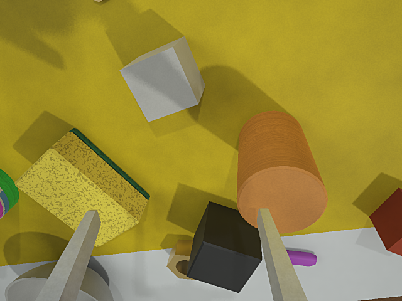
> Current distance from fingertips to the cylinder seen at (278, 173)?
2.2 inches, roughly.
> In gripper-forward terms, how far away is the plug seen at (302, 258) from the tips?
Roughly 2.6 inches.
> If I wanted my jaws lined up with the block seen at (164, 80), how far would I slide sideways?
About 0.4 inches to the left, I think.
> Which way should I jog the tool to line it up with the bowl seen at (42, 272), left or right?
Going by the photo, left.
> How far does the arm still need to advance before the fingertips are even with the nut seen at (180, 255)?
It's 2.9 inches.
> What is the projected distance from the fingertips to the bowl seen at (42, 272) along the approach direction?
Approx. 2.9 inches.
